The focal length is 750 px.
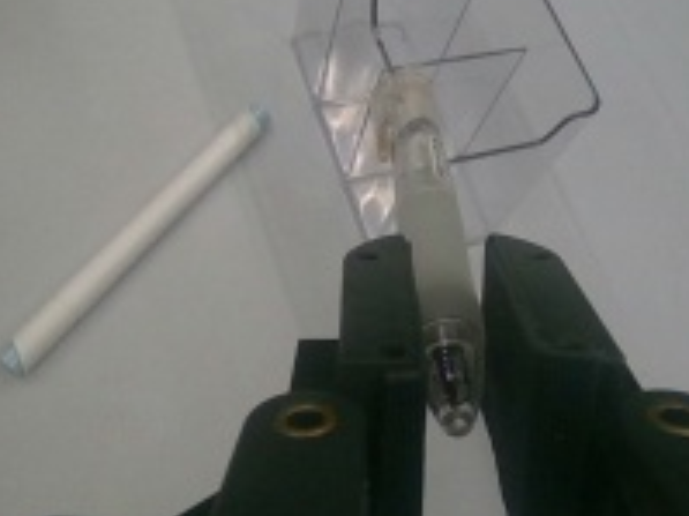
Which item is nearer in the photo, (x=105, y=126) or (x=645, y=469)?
(x=645, y=469)

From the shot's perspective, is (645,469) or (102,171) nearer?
(645,469)

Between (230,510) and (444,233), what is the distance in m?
0.065

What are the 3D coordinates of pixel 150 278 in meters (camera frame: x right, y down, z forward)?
(-0.076, 0.008, 0.298)

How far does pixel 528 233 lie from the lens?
1.116ft

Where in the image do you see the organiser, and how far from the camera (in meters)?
(444, 5), 0.306 meters

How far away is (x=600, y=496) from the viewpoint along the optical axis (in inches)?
3.00

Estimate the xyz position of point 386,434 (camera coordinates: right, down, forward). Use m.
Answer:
(0.004, 0.018, 0.076)

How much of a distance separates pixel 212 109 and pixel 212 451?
0.491 ft

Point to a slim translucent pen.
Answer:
(424,206)

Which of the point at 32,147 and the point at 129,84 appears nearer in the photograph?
the point at 32,147

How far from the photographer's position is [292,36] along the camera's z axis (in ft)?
1.183

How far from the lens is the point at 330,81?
1.033 ft

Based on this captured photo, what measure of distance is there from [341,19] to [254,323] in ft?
0.401

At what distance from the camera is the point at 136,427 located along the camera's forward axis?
27.4cm

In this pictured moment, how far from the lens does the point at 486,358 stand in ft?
0.308

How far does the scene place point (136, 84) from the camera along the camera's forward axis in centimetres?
33.3

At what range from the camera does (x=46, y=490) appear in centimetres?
26.0

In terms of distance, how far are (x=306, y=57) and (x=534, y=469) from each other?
11.38 inches
